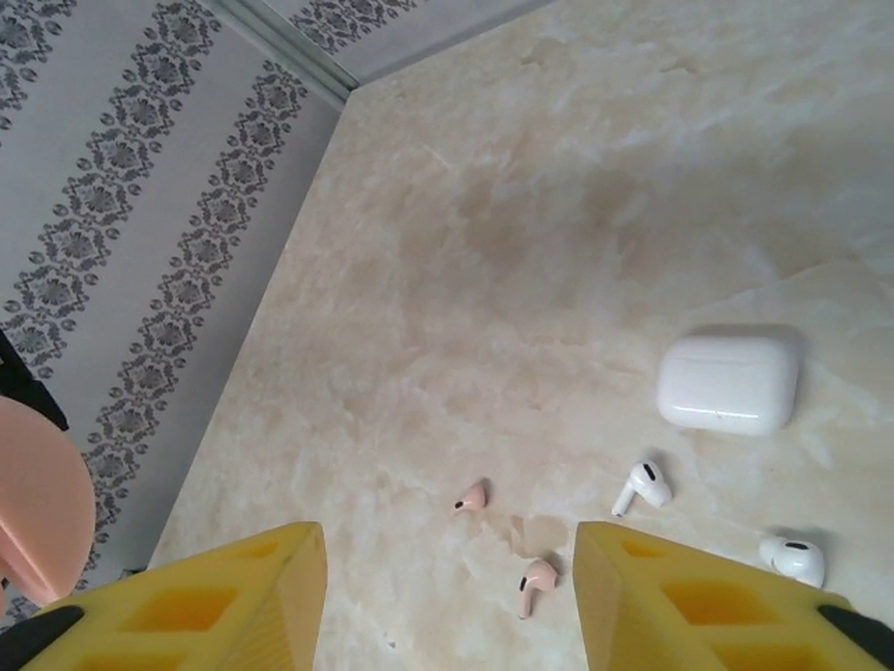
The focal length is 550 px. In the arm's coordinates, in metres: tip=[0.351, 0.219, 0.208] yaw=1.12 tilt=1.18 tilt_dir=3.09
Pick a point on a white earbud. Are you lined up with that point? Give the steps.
White earbud: at (796, 559)
Going straight down, the gripper lands at: (794, 624)
Gap right in the image ≈ 0.012 m
Gap up in the image ≈ 0.020 m
Image right, in the arm's axes = (cos(yaw), sin(yaw)) = (cos(1.12), sin(1.12)) = (0.436, 0.900)
Image up, in the arm's axes = (-sin(yaw), cos(yaw)) = (-0.900, 0.436)
Move = gap right × image right + gap up × image up = 0.012 × (0.436, 0.900) + 0.020 × (-0.900, 0.436) = (-0.013, 0.020) m
Goal = tip + move = (0.351, 0.219) + (-0.013, 0.020) = (0.338, 0.239) m
Length of the move = √((-0.013)² + 0.020²) = 0.024 m
Lined up (within 0.02 m)? 0.024 ≥ 0.02, so no
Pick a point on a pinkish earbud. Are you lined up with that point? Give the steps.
Pinkish earbud: at (541, 576)
Going straight down, the gripper lands at: (794, 624)
Gap right in the image ≈ -0.109 m
Gap up in the image ≈ 0.030 m
Image right, in the arm's axes = (cos(yaw), sin(yaw)) = (cos(1.12), sin(1.12)) = (0.436, 0.900)
Image up, in the arm's axes = (-sin(yaw), cos(yaw)) = (-0.900, 0.436)
Move = gap right × image right + gap up × image up = -0.109 × (0.436, 0.900) + 0.030 × (-0.900, 0.436) = (-0.075, -0.085) m
Goal = tip + move = (0.351, 0.219) + (-0.075, -0.085) = (0.276, 0.134) m
Length of the move = √((-0.075)² + (-0.085)²) = 0.113 m
Lined up (within 0.02 m)? 0.113 ≥ 0.02, so no
